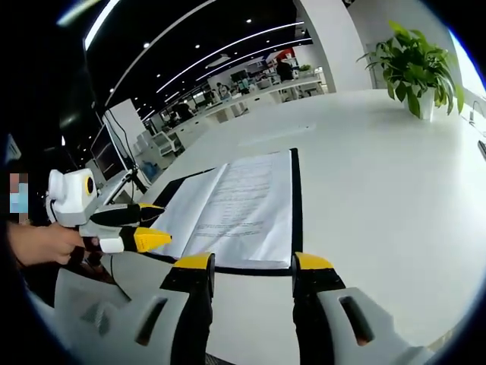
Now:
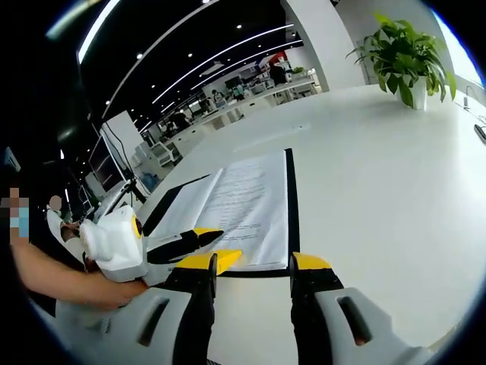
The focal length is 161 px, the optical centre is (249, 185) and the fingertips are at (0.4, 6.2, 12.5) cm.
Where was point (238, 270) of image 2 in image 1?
[239, 267]
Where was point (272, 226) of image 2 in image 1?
[275, 225]
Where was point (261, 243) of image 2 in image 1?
[264, 241]
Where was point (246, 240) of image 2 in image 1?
[248, 238]
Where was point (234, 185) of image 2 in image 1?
[238, 181]
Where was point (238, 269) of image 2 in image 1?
[239, 266]
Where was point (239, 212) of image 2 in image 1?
[243, 209]
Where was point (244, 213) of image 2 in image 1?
[248, 210]
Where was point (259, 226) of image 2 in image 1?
[262, 224]
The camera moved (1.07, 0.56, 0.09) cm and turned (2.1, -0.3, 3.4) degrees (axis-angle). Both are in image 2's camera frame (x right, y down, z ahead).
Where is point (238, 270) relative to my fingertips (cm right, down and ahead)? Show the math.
Same point in image 1: (239, 267)
Lens distortion: small
Corrected for the turn = (239, 267) rotated by (-2.1, 0.3, -3.4) degrees = (245, 275)
Parallax in x = 245 - 238 = 7 px, too small to triangulate
Depth ~ 18.9 cm
Right of the camera ~ -1.5 cm
Down from the camera ~ 11.0 cm
From the fingertips = (right, down, depth) - fingertips = (-1.5, 11.0, 18.9) - (0.4, 6.2, 12.5) = (-1.9, 4.8, 6.4) cm
Would the fingertips close on that exact spot? no
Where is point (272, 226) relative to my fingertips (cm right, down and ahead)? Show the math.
Same point in image 1: (275, 225)
Lens distortion: small
Corrected for the turn = (275, 225) rotated by (-2.1, 0.3, -3.4) degrees = (279, 230)
Parallax in x = 279 - 272 = 7 px, too small to triangulate
Depth ~ 21.6 cm
Right of the camera ~ 3.2 cm
Down from the camera ~ 5.7 cm
From the fingertips = (right, down, depth) - fingertips = (3.2, 5.7, 21.6) - (0.4, 6.2, 12.5) = (2.8, -0.5, 9.1) cm
Would the fingertips close on that exact spot? no
